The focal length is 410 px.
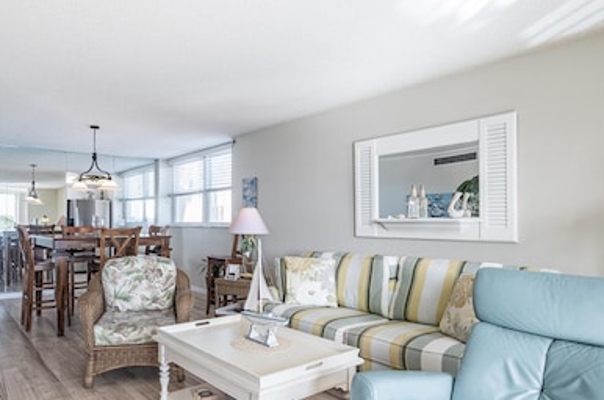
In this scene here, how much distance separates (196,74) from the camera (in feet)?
10.5

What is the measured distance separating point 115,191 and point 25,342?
3.64m

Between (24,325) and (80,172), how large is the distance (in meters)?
3.02

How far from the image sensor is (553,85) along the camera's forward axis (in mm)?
2985

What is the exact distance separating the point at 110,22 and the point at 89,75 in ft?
3.19

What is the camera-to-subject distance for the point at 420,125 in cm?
365

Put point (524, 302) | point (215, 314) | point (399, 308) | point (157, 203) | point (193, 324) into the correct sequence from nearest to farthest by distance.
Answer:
point (524, 302) < point (193, 324) < point (399, 308) < point (215, 314) < point (157, 203)

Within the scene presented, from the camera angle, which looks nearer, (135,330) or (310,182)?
(135,330)

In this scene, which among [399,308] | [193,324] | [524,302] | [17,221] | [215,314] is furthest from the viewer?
[17,221]

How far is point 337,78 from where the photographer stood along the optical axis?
3.46 meters

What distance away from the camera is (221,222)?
603 centimetres

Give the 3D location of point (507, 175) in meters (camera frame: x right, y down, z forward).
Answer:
(1.42, -0.16, 3.13)

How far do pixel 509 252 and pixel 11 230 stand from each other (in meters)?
6.35

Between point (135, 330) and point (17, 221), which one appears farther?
point (17, 221)

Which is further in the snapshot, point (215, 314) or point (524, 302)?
point (215, 314)

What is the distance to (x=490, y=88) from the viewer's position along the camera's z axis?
3264 millimetres

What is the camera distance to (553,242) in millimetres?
2955

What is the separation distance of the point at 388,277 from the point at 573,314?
1681 millimetres

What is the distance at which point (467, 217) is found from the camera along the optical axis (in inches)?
130

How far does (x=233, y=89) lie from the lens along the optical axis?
11.9ft

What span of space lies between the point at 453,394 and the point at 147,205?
6458 millimetres

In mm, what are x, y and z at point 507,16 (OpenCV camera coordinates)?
(1128, -1028, 2517)

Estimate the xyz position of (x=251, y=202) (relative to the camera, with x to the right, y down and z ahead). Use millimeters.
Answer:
(-696, 37, 5281)
